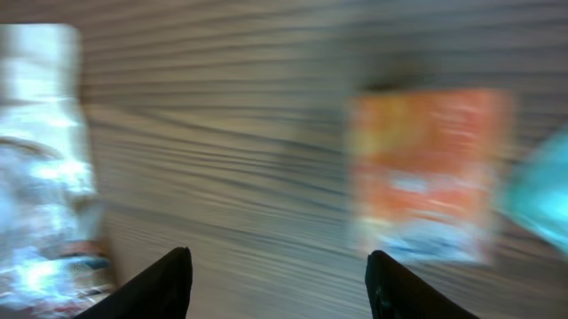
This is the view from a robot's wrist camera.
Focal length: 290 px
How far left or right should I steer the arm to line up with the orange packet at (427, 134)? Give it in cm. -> It's 5.6 centimetres right.
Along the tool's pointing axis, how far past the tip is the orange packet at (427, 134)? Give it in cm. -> Roughly 3.3 centimetres ahead of the tips.
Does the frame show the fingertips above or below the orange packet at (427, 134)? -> The fingertips appear below the orange packet at (427, 134) in the frame.
